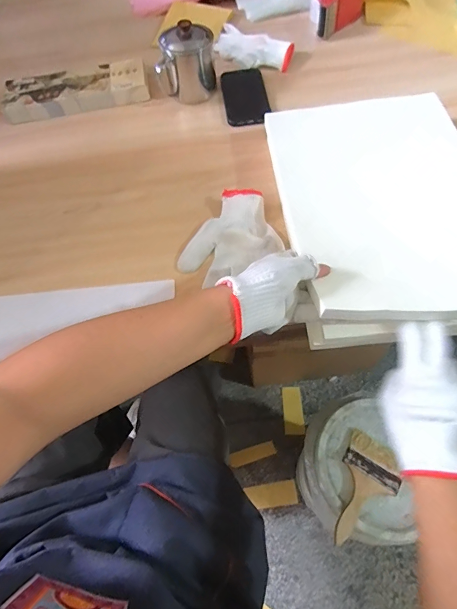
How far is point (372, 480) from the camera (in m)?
0.654
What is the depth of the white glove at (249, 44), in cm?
72.1
